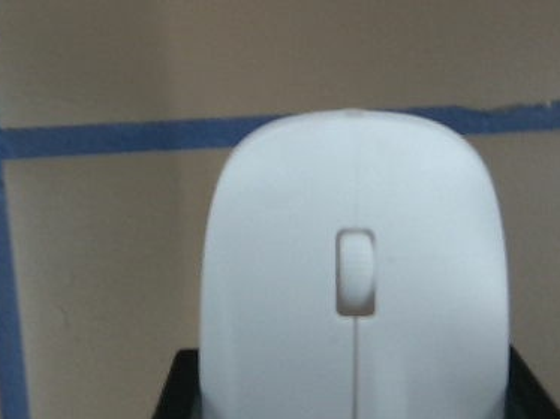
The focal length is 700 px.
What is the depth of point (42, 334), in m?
0.236
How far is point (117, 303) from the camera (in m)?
0.236
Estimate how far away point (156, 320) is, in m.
0.238
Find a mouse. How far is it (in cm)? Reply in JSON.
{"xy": [354, 312], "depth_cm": 12.8}
